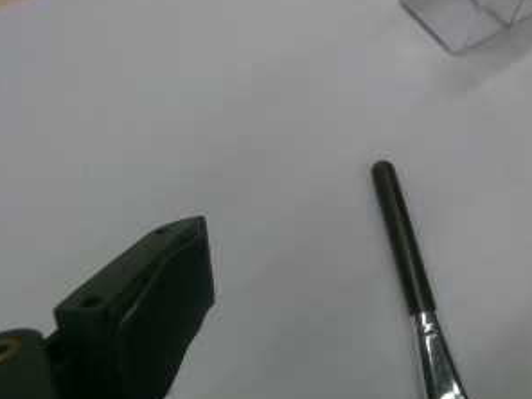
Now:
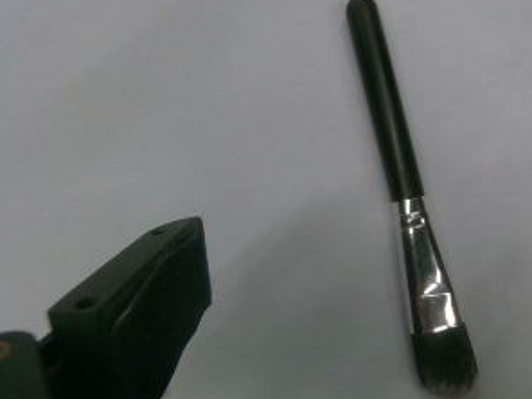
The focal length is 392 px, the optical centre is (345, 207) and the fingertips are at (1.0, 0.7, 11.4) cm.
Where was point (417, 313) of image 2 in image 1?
out of view
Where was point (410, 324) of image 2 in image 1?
out of view
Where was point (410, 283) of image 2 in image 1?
[428, 387]
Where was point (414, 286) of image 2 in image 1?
[431, 390]
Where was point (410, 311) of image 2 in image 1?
out of view
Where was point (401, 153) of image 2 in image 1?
[416, 274]
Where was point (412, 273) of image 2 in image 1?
[430, 378]
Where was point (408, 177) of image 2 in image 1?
[422, 292]
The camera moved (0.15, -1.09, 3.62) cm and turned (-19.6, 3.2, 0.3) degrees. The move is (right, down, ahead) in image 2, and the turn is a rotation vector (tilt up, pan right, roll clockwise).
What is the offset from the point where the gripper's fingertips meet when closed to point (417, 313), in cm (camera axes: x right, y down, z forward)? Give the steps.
Same point in image 1: out of view, so can't triangulate
Depth by eye: about 13.3 cm
Right of the camera = (x - centre x) * depth / focal length = (417 - 345) * 13.3 / 392 = 2.4 cm
Down from the camera = (y - centre y) * depth / focal length = (313 - 207) * 13.3 / 392 = 3.6 cm
From the fingertips = (right, down, depth) - fingertips = (2.4, 3.6, 13.3) - (1.0, 0.7, 11.4) = (1.4, 2.9, 1.9) cm
If I closed now, would that point be between the fingertips? no
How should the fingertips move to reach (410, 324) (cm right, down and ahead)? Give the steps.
Same point in image 1: out of view, so can't triangulate
Depth by eye: about 13.5 cm
Right of the camera = (x - centre x) * depth / focal length = (410 - 345) * 13.5 / 392 = 2.2 cm
Down from the camera = (y - centre y) * depth / focal length = (324 - 207) * 13.5 / 392 = 4.0 cm
From the fingertips = (right, down, depth) - fingertips = (2.2, 4.0, 13.5) - (1.0, 0.7, 11.4) = (1.2, 3.3, 2.1) cm
If I closed now, would that point be between the fingertips? no
